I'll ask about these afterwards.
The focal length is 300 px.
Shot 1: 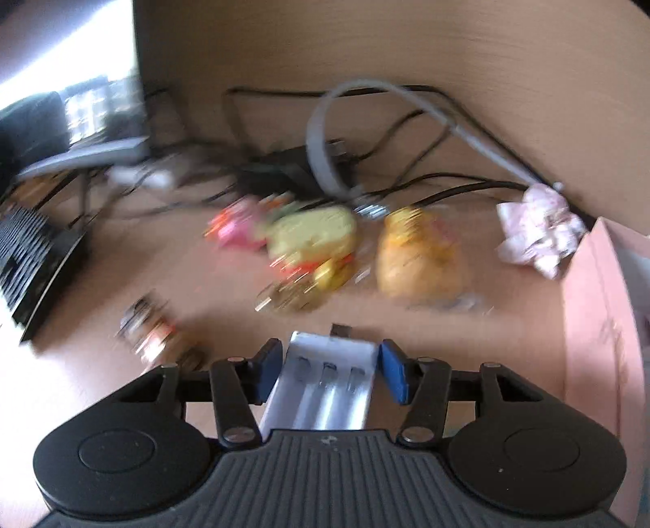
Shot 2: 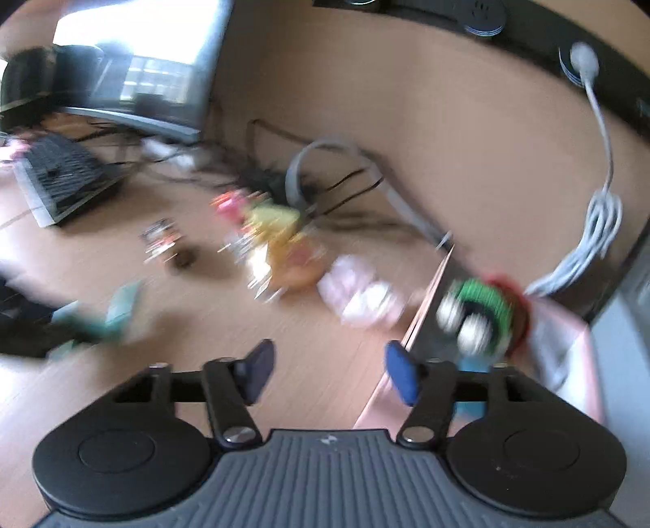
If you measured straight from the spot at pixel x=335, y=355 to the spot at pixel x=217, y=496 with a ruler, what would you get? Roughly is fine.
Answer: Straight line: 22 cm.
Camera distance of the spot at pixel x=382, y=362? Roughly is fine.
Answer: The depth is 26 cm.
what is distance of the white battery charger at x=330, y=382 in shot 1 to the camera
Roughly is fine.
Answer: 12 cm or so.
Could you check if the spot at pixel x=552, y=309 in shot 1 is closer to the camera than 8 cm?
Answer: no
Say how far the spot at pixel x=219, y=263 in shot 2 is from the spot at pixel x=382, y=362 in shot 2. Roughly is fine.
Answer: Around 19 cm.
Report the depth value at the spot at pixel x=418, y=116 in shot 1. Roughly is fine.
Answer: About 24 cm.
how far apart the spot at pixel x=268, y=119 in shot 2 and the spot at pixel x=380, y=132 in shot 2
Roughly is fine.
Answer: Roughly 18 cm in a straight line.
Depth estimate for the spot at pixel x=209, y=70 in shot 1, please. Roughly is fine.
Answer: 27 cm.
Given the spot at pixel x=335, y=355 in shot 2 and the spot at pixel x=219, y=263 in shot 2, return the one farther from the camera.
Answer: The farther one is the spot at pixel x=219, y=263 in shot 2.
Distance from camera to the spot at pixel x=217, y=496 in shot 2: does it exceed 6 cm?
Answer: no
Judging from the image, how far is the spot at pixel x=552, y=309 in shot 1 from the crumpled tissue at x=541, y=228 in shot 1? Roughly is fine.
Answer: Approximately 6 cm.
